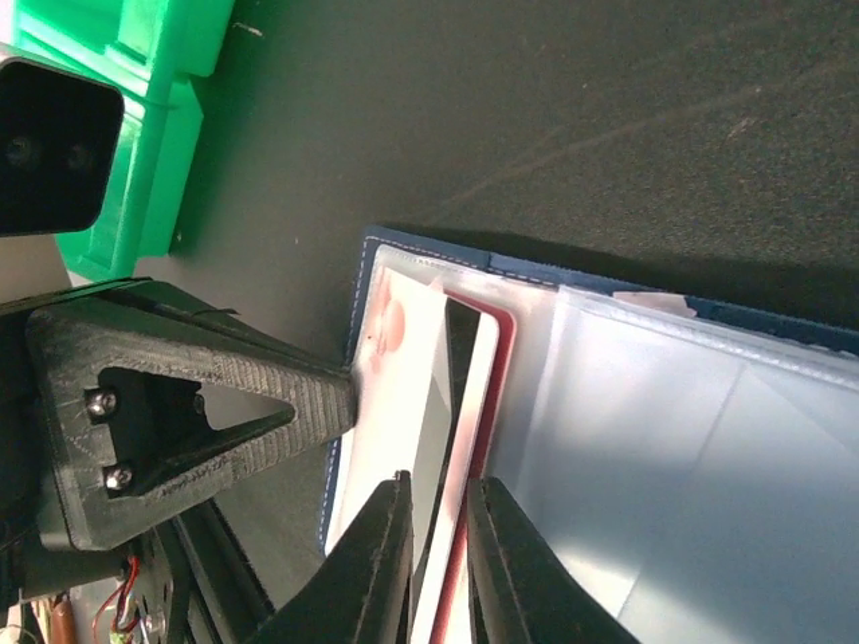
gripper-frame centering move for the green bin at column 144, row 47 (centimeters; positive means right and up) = (-12.6, 8.1)
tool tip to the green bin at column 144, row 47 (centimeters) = 23.2
